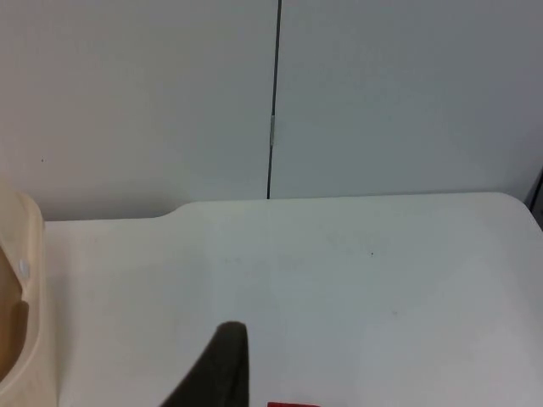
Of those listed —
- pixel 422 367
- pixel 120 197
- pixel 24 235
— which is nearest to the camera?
pixel 24 235

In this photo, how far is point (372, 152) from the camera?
683 mm

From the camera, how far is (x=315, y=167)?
0.692 m

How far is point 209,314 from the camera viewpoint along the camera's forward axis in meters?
0.589

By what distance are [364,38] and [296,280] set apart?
28.6 centimetres

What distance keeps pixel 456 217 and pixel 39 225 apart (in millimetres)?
533

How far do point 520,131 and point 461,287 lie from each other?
8.79 inches

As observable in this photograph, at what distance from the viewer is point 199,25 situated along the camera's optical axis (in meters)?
0.522

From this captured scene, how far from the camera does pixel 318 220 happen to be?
710 mm

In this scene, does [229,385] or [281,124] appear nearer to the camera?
[229,385]

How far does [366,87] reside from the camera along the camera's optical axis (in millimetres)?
601

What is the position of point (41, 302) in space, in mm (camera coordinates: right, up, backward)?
(-191, -70, -433)

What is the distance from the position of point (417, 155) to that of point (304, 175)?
0.506ft

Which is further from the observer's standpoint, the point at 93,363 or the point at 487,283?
the point at 487,283

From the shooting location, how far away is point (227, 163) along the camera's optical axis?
0.669 metres

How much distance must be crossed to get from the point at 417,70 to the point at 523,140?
0.210 metres

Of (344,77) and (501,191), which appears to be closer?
(344,77)

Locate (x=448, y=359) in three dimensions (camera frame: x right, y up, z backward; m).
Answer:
(0.192, -0.153, -0.562)

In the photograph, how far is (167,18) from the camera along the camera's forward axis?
0.513 metres

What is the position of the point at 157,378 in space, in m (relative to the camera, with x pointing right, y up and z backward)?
(-0.115, -0.163, -0.529)

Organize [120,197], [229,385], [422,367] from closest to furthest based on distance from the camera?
1. [229,385]
2. [422,367]
3. [120,197]

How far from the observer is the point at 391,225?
0.710m

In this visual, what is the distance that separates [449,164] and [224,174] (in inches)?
12.17
